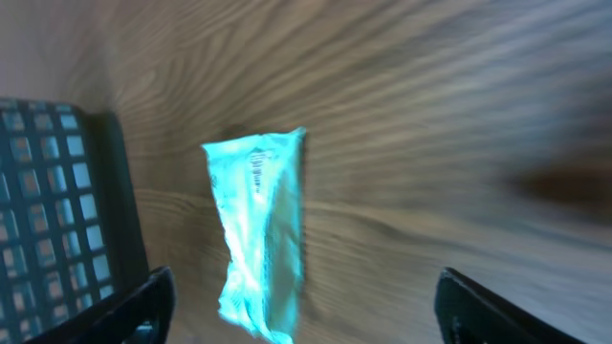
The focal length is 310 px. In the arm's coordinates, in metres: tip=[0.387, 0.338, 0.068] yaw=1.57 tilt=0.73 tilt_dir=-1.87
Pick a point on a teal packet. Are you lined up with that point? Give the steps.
Teal packet: at (253, 161)
Going straight down, the gripper lands at: (403, 217)
Offset right in the image: about -0.082 m
Offset up in the image: about 0.019 m
Image right, in the arm's axes = (cos(yaw), sin(yaw)) = (cos(1.57), sin(1.57)) = (0.001, 1.000)
Image up, in the arm's axes = (-sin(yaw), cos(yaw)) = (-1.000, 0.001)
Move = offset right * image right + offset up * image up = -0.082 * (0.001, 1.000) + 0.019 * (-1.000, 0.001) = (-0.019, -0.082) m
Goal = tip + move = (0.387, 0.338) + (-0.019, -0.082) = (0.368, 0.256) m
Length of the move = sqrt((-0.019)^2 + (-0.082)^2) = 0.084 m
Lined up (within 0.02 m)? 0.084 >= 0.02, so no
